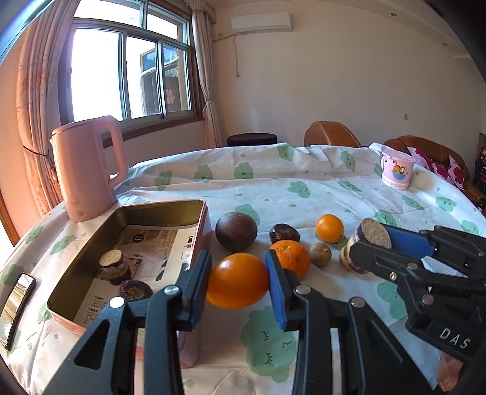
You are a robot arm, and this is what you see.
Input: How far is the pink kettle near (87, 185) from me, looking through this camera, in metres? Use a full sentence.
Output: From the lens, the pink kettle near (87, 185) is about 0.299 m away.
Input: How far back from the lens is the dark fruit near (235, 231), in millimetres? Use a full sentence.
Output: Seen from the camera, the dark fruit near (235, 231) lies at a depth of 203 mm.
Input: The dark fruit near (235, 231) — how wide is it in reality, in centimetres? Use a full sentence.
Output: The real width of the dark fruit near (235, 231) is roughly 4.6 cm.
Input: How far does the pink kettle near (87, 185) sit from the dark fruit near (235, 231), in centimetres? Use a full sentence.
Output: A string stretched from the dark fruit near (235, 231) to the pink kettle near (87, 185) would measure 34.2 cm.
